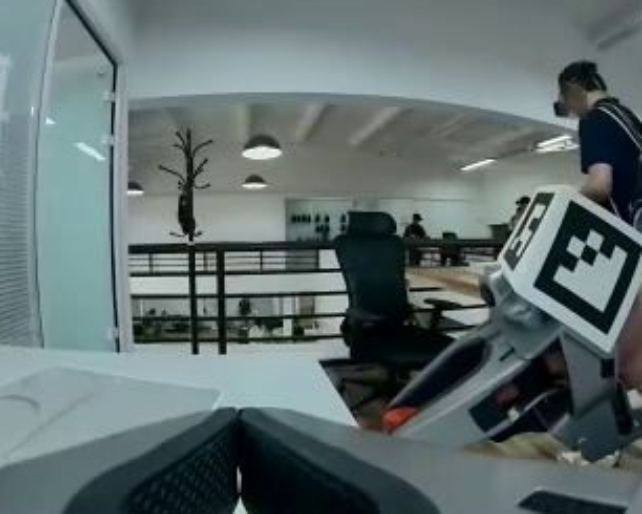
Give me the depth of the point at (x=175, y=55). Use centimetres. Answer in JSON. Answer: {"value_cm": 196.2}
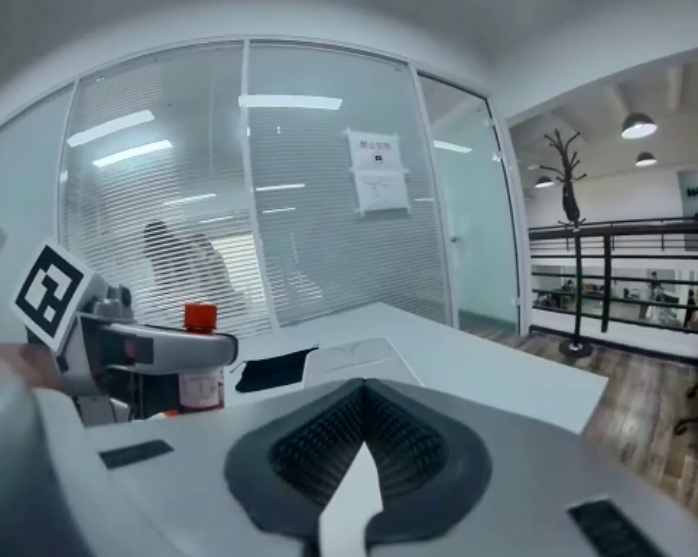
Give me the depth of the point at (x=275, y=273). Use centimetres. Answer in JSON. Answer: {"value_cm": 98.0}
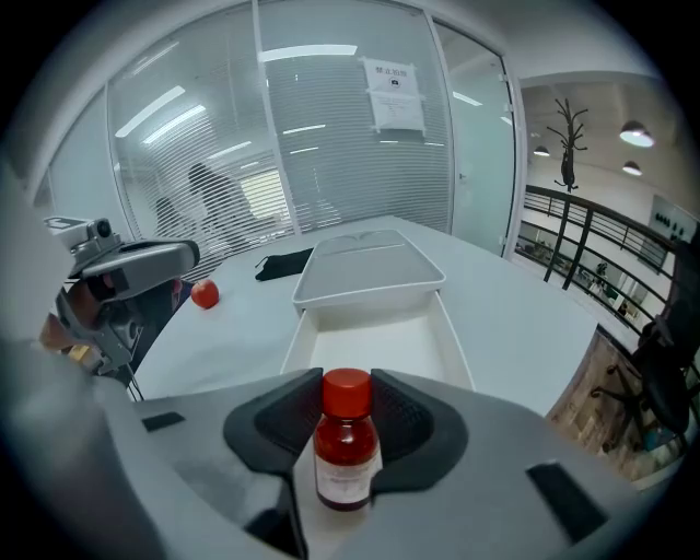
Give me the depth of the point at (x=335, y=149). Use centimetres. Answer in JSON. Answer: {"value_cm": 68.8}
